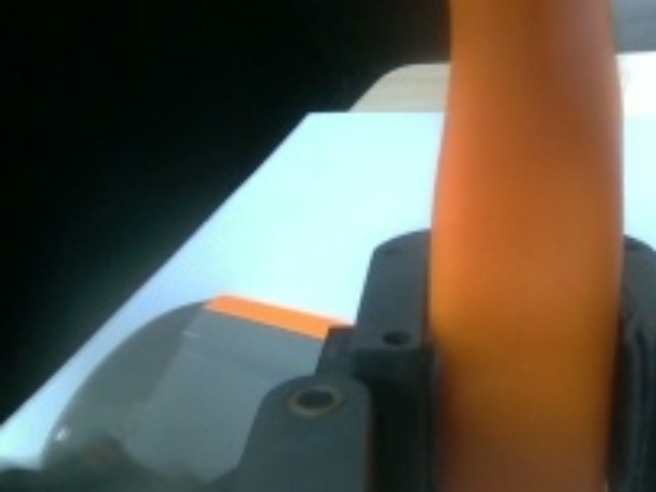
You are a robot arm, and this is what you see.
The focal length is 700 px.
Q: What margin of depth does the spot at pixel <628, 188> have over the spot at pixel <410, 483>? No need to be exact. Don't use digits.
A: twenty-five centimetres
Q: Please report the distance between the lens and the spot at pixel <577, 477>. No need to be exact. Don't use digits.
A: eight centimetres
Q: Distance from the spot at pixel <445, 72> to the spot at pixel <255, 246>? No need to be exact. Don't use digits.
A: twenty-two centimetres
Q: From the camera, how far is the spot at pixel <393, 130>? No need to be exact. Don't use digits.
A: forty-nine centimetres
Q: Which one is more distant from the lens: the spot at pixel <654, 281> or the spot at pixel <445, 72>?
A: the spot at pixel <445, 72>
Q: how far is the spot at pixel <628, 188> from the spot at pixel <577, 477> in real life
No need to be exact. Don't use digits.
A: twenty-eight centimetres
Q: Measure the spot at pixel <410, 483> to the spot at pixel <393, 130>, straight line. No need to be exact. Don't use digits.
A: forty-three centimetres
